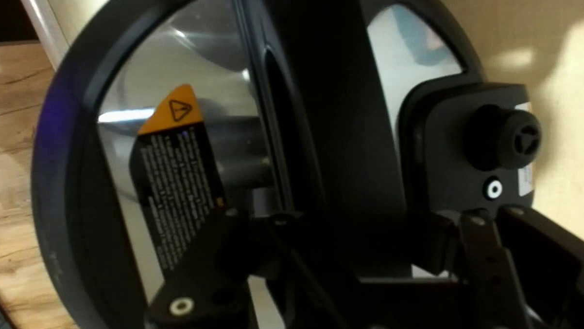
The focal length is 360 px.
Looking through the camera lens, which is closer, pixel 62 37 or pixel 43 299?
pixel 62 37

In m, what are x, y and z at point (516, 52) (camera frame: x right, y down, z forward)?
(0.152, -0.076, 0.242)

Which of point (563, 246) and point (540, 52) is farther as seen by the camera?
point (540, 52)

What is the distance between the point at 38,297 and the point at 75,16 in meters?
1.465

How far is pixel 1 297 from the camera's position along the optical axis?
1323 millimetres

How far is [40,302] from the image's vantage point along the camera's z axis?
132.9 cm

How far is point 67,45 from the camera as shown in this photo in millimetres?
247

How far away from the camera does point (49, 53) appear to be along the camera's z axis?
253 mm

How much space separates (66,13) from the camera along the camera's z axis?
0.783ft

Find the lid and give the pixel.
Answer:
(62,187)

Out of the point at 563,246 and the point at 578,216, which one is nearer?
the point at 563,246

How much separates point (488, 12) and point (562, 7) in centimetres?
4.7

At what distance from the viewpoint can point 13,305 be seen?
1338mm

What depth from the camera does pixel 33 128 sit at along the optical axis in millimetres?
1087

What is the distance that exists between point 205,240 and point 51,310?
1602 mm

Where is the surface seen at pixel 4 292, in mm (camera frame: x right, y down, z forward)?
(-1061, 473, 1315)

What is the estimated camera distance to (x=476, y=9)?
23.3 centimetres
